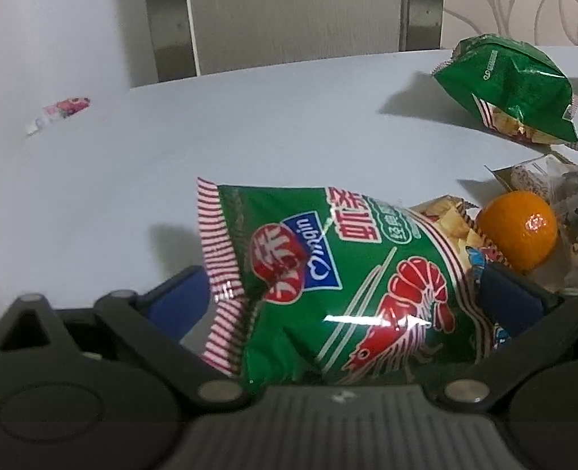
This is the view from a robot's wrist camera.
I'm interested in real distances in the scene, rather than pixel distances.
How far does the point at (514, 387) sit from the point at (322, 240)?
Somewhere around 0.086 m.
Give the 3D distance separating the point at (334, 111) and the point at (487, 118).
0.126 m
The point at (21, 216) is less than 0.2 m from camera, true? Return a boolean.
false
